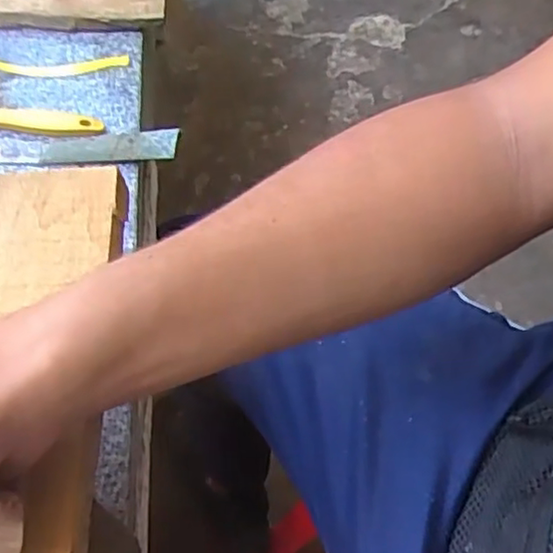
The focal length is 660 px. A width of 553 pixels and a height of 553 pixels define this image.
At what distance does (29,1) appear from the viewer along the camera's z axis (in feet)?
1.956

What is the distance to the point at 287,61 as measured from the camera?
145.7cm

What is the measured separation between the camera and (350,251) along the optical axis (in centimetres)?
27.1

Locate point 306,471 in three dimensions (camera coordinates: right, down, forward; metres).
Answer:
(0.022, 0.143, 0.476)

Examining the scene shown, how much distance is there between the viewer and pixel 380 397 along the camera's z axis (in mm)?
456

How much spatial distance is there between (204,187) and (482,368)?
35.62 inches

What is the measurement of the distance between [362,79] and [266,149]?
0.910 feet

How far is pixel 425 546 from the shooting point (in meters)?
0.408

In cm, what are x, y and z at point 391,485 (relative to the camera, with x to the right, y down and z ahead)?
(7.6, 13.9, 43.7)

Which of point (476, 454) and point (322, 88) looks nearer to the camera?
point (476, 454)

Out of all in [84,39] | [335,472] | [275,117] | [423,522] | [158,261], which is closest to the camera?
[158,261]

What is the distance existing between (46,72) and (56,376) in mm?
436

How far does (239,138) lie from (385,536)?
3.347 feet

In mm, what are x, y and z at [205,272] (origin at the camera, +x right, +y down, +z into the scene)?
(-26, -1, 243)

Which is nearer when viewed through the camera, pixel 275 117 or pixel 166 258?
pixel 166 258

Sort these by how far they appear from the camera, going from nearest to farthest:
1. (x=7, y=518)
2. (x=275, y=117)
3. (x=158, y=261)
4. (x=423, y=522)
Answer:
(x=7, y=518) → (x=158, y=261) → (x=423, y=522) → (x=275, y=117)

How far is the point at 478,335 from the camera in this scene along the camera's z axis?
0.472 metres

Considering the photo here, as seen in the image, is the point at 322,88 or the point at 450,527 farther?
the point at 322,88

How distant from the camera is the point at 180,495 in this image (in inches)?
33.25

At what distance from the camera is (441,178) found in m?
0.289

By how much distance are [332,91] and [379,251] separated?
3.943 ft

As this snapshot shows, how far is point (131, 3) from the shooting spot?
1.944ft

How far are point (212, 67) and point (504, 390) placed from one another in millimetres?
1152
